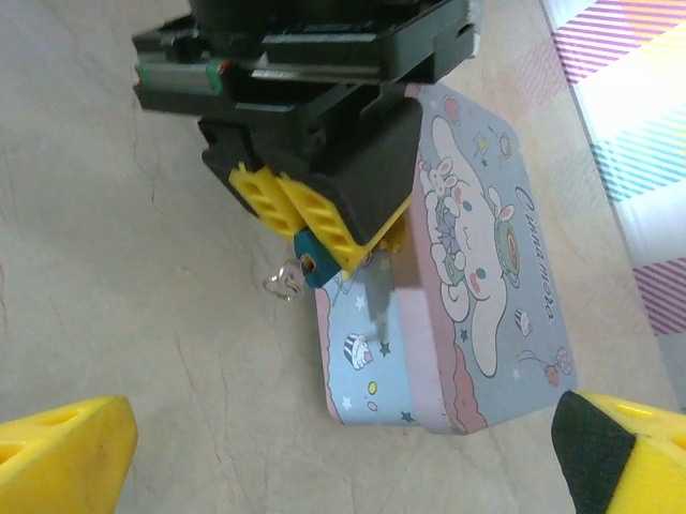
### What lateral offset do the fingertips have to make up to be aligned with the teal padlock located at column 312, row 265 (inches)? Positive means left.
+0.5

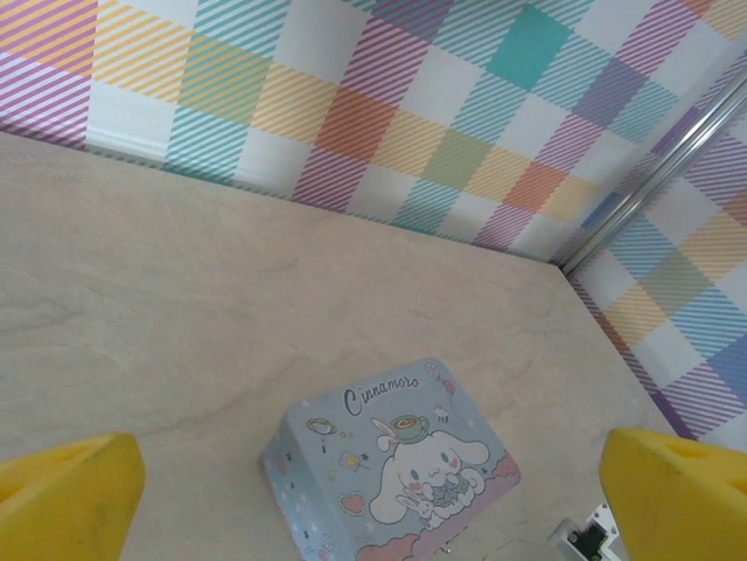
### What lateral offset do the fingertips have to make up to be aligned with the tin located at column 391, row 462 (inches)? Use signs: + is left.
-0.7

